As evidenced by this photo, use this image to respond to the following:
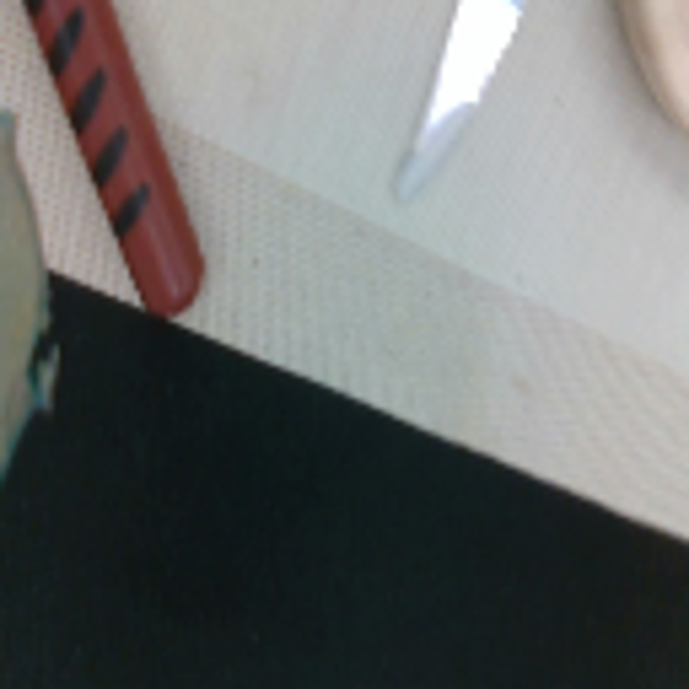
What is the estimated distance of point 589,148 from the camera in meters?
0.18

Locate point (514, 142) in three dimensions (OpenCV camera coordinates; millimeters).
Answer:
(47, -43, 181)

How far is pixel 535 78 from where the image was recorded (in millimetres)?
176

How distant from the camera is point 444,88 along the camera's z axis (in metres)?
0.18

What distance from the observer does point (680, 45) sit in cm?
16.4

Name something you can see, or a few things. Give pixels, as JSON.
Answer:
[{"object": "sausage", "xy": [121, 148]}]

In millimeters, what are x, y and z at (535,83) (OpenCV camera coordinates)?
(51, -54, 177)

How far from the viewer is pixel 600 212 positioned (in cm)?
18.6

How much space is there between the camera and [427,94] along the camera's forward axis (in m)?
0.18

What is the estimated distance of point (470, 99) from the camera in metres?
0.18

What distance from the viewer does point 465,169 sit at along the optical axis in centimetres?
18.3
